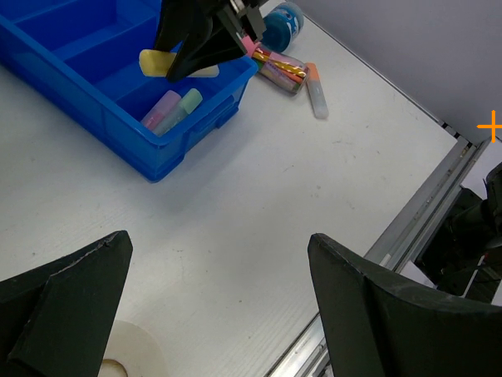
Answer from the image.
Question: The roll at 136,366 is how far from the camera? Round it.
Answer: Estimated at 30cm.

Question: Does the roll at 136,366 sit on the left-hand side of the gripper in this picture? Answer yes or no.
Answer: Yes.

